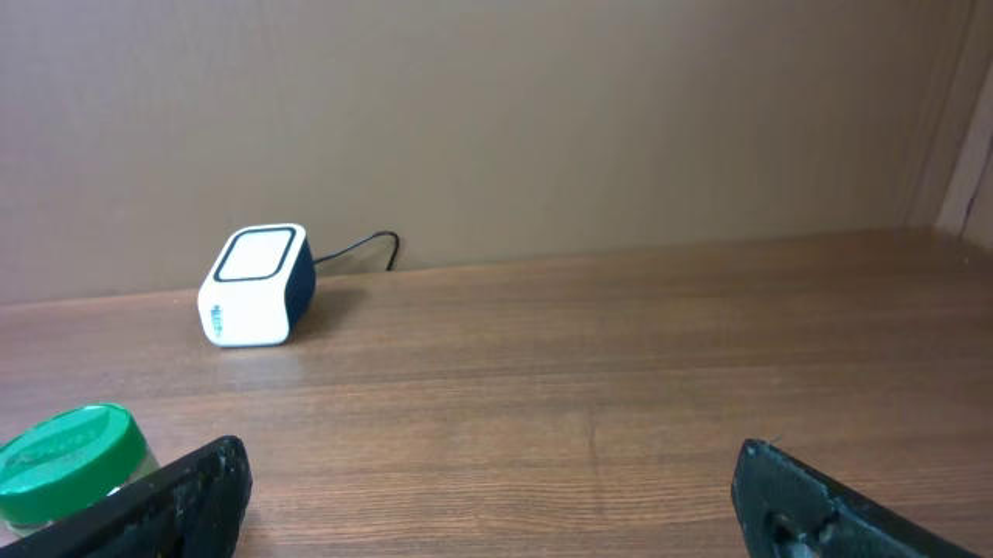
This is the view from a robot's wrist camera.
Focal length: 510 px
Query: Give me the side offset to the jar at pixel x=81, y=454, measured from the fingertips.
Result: 21.0 cm left
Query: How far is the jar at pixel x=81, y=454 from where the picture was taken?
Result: ~25.4 cm
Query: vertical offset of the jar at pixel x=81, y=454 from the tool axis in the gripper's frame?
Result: 11.7 cm down
